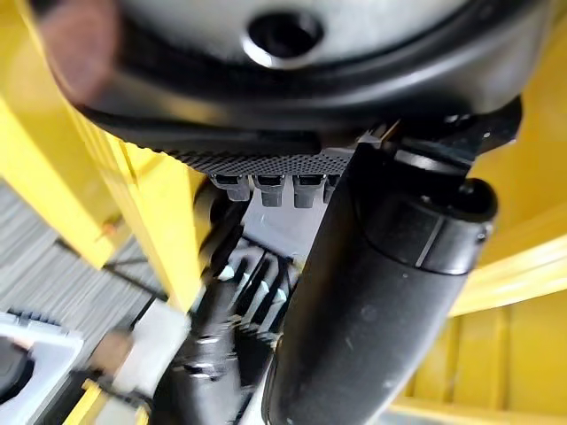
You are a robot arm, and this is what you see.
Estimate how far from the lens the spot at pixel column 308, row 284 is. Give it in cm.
7.2cm.

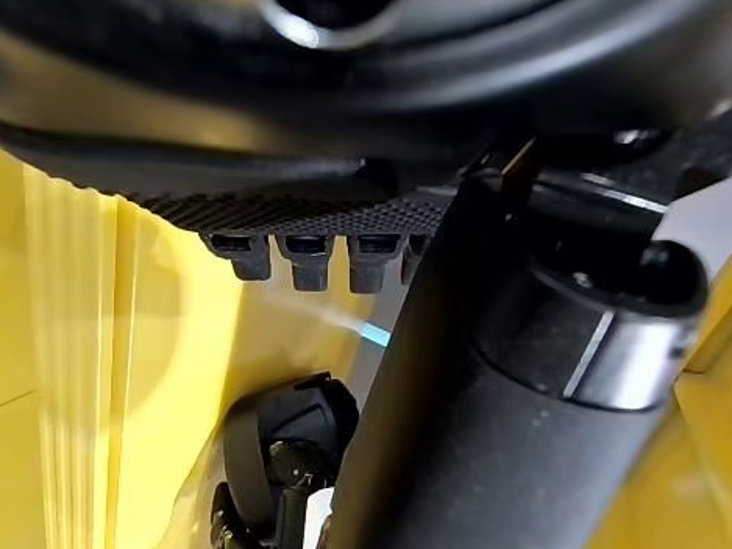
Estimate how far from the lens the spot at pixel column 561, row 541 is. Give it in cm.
6.4cm.

